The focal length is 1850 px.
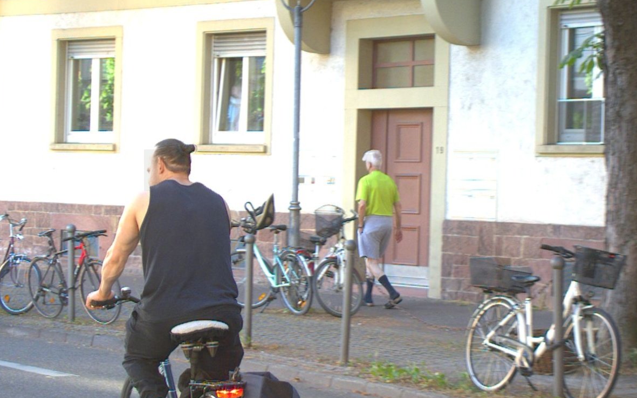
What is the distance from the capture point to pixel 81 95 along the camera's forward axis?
27518mm

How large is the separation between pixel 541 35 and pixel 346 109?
3435mm

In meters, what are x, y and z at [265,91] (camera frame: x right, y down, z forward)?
(-0.72, -1.45, 25.15)

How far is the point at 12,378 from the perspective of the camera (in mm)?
14400

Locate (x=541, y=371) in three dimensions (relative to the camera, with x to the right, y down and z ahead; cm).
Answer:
(156, 120, 1301)

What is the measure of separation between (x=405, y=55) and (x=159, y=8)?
4333mm

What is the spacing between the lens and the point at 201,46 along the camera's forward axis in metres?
25.7

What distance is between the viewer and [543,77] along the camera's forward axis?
69.5 feet

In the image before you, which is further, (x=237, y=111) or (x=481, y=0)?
(x=237, y=111)

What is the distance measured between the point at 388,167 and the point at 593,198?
2364mm

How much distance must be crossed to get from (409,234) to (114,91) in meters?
7.56

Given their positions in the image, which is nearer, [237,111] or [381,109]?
[381,109]

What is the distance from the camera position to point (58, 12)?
27648mm

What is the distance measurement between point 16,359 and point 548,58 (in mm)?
8002

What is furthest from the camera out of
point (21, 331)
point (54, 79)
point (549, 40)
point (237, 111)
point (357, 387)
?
point (54, 79)

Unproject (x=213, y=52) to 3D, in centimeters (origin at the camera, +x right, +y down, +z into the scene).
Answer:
(-144, -201, 2551)

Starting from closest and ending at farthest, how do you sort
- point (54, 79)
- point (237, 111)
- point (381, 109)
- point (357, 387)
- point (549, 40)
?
1. point (357, 387)
2. point (549, 40)
3. point (381, 109)
4. point (237, 111)
5. point (54, 79)

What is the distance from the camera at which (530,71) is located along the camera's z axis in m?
21.3

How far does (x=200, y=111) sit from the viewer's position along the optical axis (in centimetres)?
2567

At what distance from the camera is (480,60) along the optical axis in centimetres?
2198

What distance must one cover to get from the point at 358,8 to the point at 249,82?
283 cm

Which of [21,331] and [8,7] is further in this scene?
[8,7]

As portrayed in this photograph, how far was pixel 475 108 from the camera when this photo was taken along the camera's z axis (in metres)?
22.0
